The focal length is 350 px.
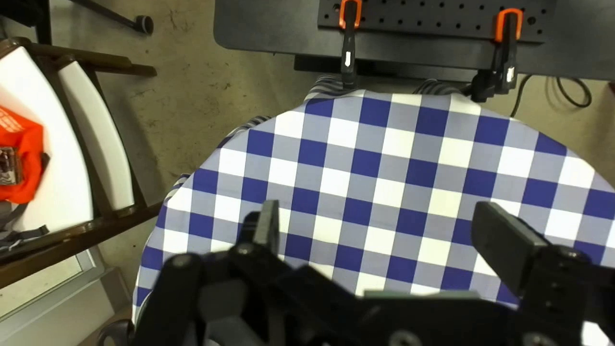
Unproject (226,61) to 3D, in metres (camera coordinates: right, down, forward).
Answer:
(-0.320, -0.438, 1.369)

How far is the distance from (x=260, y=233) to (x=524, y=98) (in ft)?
4.210

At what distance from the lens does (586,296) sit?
9.0 centimetres

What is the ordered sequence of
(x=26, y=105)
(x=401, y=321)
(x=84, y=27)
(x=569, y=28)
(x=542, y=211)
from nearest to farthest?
(x=401, y=321) < (x=569, y=28) < (x=542, y=211) < (x=26, y=105) < (x=84, y=27)

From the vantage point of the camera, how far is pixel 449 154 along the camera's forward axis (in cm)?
54.7

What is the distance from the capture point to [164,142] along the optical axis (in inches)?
57.12

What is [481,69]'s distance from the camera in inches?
19.50

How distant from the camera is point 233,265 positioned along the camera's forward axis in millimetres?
111

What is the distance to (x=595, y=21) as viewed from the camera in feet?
1.469

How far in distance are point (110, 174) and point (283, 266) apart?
1.033m

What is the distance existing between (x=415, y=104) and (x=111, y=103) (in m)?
1.354

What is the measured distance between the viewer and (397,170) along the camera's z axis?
56.5cm

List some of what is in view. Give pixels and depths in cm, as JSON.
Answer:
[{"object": "checked table", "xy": [336, 183], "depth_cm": 58.4}]

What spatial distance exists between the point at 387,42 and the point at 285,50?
150 millimetres

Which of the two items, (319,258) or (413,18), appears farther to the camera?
(319,258)

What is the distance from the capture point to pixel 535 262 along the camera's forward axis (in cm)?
11.6

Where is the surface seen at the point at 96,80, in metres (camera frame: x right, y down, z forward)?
(-0.618, -0.274, 1.028)

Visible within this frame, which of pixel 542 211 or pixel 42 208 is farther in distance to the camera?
pixel 42 208
